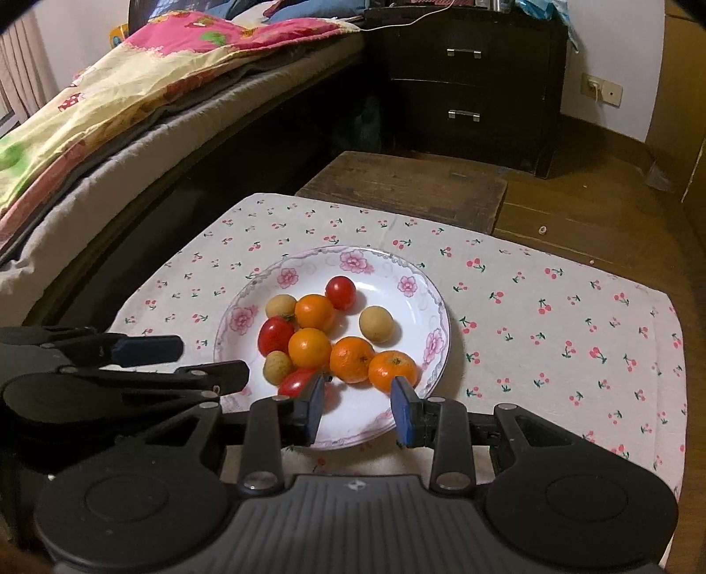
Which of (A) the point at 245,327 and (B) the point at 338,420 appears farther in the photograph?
(A) the point at 245,327

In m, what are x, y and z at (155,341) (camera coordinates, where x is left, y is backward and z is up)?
(0.122, -0.173, -0.021)

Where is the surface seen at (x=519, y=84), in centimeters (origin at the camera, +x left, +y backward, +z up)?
(-43.4, -65.0, 59.3)

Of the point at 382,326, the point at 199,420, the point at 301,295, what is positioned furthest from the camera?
the point at 301,295

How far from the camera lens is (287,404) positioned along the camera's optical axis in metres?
0.102

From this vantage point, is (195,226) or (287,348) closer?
(287,348)

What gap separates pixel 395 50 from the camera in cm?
71.5

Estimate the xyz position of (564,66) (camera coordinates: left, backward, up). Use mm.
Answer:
(-534, -544, 617)

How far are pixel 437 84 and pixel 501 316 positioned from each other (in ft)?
2.646

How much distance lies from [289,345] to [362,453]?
0.095 m

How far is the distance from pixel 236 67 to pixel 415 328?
53.5 cm

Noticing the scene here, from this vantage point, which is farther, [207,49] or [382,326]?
[207,49]

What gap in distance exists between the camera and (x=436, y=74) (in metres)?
0.731

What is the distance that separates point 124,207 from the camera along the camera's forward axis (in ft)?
1.102

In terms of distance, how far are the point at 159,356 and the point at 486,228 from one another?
0.351 metres

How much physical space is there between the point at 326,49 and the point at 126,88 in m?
0.476

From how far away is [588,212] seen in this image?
2.416ft

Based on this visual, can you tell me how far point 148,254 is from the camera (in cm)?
37.6

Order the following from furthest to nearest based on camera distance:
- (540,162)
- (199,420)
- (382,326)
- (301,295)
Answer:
1. (540,162)
2. (301,295)
3. (382,326)
4. (199,420)

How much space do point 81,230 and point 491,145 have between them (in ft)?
3.266

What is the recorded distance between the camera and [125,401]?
0.088 metres

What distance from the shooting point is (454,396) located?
23.3 cm

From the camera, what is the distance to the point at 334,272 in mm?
307
